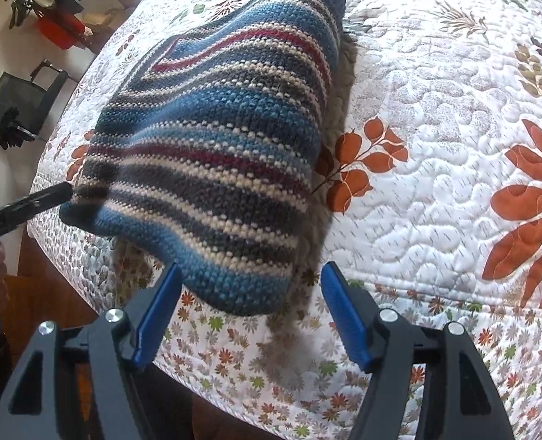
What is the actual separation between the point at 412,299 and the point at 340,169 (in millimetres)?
112

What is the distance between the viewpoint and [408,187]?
16.4cm

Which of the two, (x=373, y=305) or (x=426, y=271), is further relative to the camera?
(x=426, y=271)

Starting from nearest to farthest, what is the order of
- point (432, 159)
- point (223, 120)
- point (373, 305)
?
point (373, 305) < point (223, 120) < point (432, 159)

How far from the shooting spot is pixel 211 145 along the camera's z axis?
0.14m

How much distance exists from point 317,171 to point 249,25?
127 mm

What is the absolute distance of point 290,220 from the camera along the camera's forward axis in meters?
0.14

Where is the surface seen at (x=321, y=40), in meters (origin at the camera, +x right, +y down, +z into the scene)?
(0.041, -0.133, 0.150)

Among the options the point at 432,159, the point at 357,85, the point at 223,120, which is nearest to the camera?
the point at 223,120

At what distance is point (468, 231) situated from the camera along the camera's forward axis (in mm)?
139

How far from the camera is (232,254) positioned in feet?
0.44

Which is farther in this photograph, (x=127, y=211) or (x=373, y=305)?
(x=127, y=211)

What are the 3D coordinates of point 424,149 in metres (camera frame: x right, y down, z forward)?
(0.119, -0.051, 0.162)

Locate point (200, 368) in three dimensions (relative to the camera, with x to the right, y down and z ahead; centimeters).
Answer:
(-6.3, 14.0, 19.9)

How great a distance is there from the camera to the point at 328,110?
0.20m

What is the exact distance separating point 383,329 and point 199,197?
11.5 centimetres

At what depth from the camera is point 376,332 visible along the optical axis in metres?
0.07

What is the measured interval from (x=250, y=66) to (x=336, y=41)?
0.10m

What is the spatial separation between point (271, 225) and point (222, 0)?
48.8 cm

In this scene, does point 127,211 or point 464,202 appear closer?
point 464,202

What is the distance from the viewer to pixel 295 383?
0.17m

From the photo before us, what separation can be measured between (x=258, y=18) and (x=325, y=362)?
26.0 cm

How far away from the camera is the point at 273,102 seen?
131 mm
